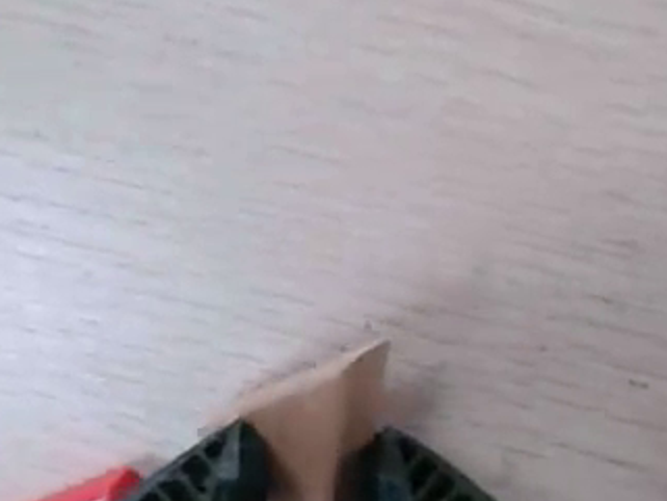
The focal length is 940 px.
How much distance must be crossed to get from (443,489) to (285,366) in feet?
0.102

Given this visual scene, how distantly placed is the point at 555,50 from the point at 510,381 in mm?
44

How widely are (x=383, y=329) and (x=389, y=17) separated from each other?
0.134 feet

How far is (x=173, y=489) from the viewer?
0.374 feet

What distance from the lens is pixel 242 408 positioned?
0.134 m

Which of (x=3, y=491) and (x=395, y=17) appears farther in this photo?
(x=3, y=491)

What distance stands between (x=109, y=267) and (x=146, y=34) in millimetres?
32

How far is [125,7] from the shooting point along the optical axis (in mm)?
127

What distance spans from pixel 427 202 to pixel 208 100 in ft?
0.105

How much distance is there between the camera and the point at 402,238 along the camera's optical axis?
127 millimetres

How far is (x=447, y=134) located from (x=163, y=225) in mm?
41

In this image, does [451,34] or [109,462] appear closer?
[451,34]

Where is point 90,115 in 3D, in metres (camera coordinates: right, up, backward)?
(-0.033, 0.018, -0.131)

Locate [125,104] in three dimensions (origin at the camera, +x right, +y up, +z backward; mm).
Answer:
(-28, 19, -130)

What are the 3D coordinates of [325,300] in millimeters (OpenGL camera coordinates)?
(-1, -7, -131)

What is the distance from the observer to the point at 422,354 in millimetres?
130

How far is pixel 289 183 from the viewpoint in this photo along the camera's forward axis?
128 mm

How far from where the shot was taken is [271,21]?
124 mm

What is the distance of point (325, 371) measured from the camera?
125 mm

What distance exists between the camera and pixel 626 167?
120 millimetres
